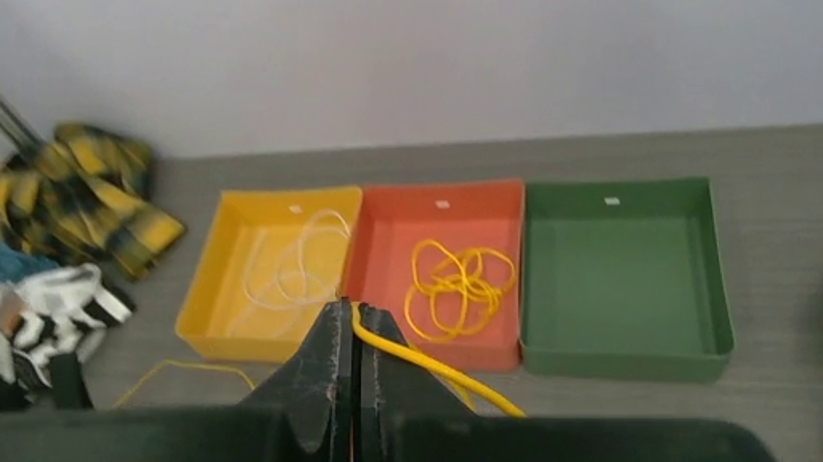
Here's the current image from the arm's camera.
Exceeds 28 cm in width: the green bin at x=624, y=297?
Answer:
no
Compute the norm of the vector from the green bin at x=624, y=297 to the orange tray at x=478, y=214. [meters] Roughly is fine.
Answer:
roughly 0.19 m
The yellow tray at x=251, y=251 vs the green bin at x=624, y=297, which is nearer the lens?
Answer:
the green bin
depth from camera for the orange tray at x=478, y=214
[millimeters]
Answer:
roughly 732 mm
